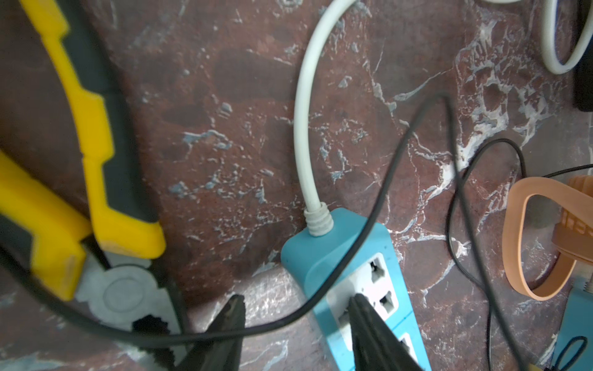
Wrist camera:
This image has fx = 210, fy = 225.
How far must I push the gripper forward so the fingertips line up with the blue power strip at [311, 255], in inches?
0.4 in
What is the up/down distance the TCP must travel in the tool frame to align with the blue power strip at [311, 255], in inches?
0.7 in up
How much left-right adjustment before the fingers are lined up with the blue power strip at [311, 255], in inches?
0.3 in right
